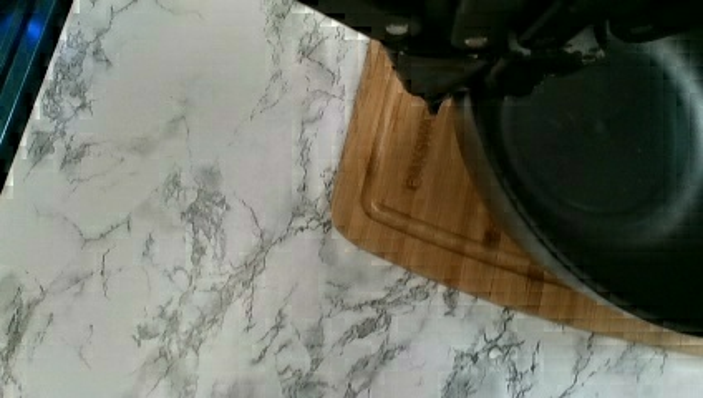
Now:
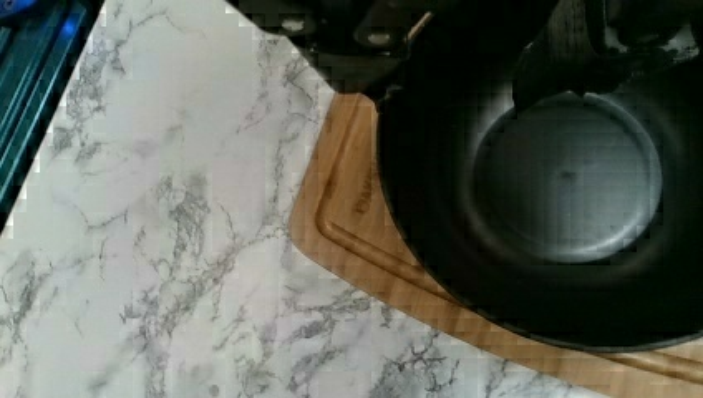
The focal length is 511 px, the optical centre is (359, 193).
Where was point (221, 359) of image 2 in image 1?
[261, 373]
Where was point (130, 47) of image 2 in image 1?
[113, 35]
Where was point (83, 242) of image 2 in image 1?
[80, 259]
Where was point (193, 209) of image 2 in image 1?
[209, 208]
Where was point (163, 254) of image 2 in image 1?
[178, 262]
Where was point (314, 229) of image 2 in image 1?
[360, 213]
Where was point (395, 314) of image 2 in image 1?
[459, 299]
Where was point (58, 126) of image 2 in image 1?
[36, 130]
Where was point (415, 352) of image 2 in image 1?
[488, 339]
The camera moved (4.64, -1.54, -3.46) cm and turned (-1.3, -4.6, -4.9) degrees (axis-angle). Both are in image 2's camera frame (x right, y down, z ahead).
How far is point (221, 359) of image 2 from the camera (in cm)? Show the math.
In image 1: (261, 373)
Lens distortion: small
Without the rotation = (261, 373) rotated by (1.3, 4.6, 4.9) degrees = (289, 351)
Shift in x = 289 - 221 = 68 px
Pixels from centre = 289 - 359 = -70 px
Depth = (focal length · move right - pixels from centre · move ahead) / shift = (511 · 4.64 - (-70) · (-3.46)) / 68 = (2371.04 - 242.2) / 68 = 2128.84 / 68 = 31.3 cm
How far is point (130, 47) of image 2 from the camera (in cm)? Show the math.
In image 1: (113, 35)
Lens distortion: small
Without the rotation = (113, 35) rotated by (1.3, 4.6, 4.9) degrees = (174, 9)
Shift in x = 174 - 130 = 44 px
Pixels from centre = 174 - 359 = -185 px
Depth = (focal length · move right - pixels from centre · move ahead) / shift = (511 · 4.64 - (-185) · (-3.46)) / 44 = (2371.04 - 640.1) / 44 = 1730.94 / 44 = 39.3 cm
